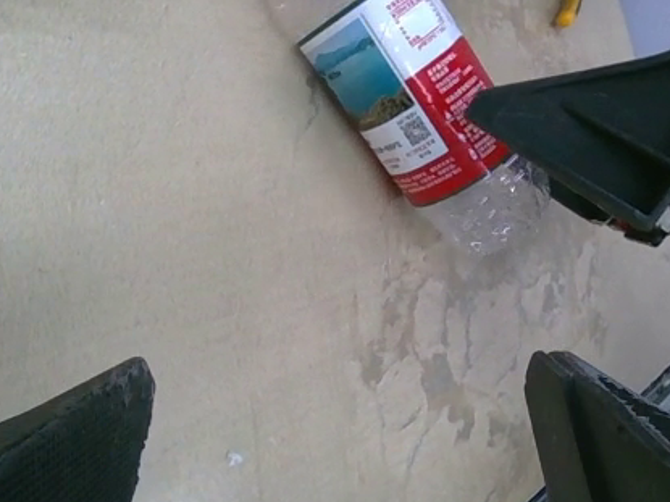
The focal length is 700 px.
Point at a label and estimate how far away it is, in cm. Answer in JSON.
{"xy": [389, 52], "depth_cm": 29.2}
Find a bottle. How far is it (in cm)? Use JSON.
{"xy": [360, 12], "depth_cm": 28.8}
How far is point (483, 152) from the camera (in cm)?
31.5
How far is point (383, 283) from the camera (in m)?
0.326
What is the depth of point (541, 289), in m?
0.431
